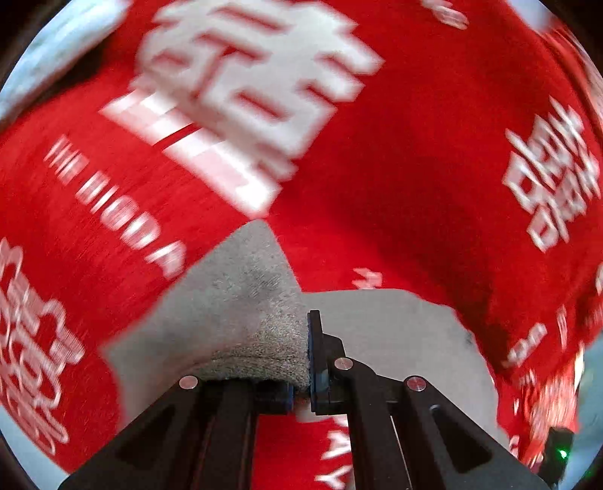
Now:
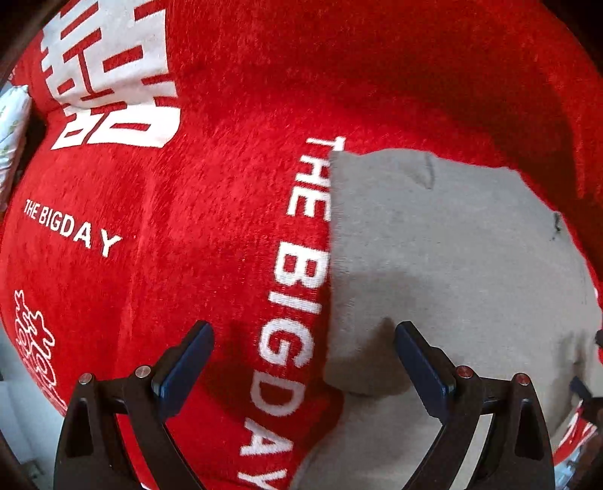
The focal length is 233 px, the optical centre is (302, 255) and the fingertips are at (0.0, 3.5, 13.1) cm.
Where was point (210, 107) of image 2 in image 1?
[305, 209]
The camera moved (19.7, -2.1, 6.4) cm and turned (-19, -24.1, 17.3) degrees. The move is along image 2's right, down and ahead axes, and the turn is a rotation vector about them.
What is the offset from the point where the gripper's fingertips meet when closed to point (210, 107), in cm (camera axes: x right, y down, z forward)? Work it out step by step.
Same point in image 1: (305, 209)
Lens distortion: too large to triangulate
Depth by eye ≈ 20.3 cm
Right of the camera ≈ -10.1 cm
Down from the camera ≈ -16.2 cm
From the fingertips = (right, down, depth) − fingertips = (-10.1, -16.2, 20.3) − (0.0, 3.5, 13.1) = (-10.1, -19.7, 7.2) cm
Would closing now pinch that exact spot? no
